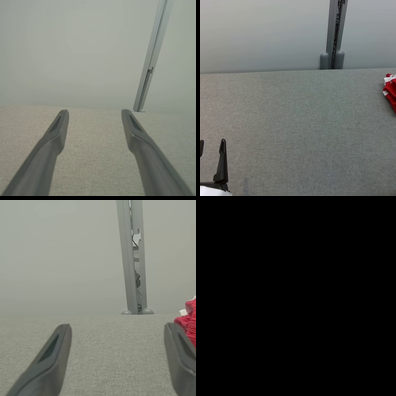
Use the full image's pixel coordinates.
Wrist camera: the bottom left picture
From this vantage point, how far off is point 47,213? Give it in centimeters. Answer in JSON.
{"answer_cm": 71.7}
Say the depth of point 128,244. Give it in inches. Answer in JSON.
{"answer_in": 27.5}
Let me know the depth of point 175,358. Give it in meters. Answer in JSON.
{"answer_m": 0.083}
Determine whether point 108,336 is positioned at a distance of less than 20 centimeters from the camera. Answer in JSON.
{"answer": false}
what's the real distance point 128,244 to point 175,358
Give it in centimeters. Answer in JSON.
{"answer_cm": 64.5}
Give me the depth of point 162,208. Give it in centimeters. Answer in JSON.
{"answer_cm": 64.3}
